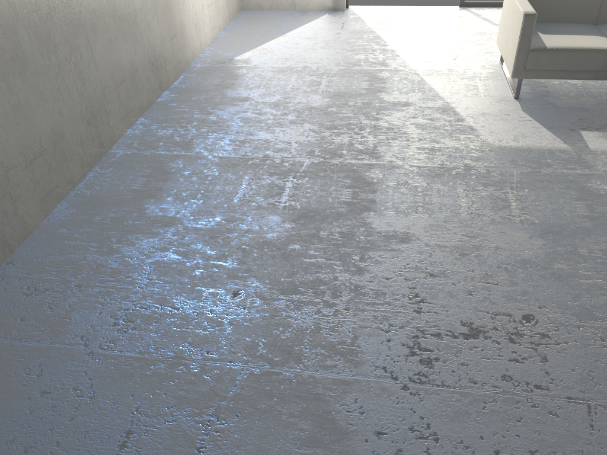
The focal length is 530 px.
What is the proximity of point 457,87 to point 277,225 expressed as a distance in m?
2.14

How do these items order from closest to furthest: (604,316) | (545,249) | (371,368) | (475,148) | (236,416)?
(236,416)
(371,368)
(604,316)
(545,249)
(475,148)

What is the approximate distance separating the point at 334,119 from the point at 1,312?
2.33 metres

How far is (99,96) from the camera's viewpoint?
10.6ft

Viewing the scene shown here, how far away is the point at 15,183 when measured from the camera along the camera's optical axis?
2547 millimetres

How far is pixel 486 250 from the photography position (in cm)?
245

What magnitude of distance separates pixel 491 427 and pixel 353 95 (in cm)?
279

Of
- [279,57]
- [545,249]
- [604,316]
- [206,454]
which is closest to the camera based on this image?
[206,454]

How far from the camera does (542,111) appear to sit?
11.9ft

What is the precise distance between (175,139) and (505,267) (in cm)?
222

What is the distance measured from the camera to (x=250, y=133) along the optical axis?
11.5ft

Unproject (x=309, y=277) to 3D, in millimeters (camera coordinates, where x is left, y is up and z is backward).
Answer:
(-25, -223, -2339)

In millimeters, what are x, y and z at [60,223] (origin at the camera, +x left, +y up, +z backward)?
(1268, 20, -2746)

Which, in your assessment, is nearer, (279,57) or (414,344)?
(414,344)

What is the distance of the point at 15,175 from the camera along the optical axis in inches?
100

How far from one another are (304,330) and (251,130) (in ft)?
6.01

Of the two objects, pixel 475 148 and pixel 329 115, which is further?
pixel 329 115

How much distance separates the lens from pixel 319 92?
13.2ft

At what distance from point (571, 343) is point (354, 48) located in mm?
3568

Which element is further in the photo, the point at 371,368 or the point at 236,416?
the point at 371,368

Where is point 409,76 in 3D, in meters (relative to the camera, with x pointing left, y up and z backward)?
(-0.86, 1.22, -4.23)

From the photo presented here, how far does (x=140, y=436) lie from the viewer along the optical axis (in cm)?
174

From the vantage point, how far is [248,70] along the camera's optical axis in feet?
14.7
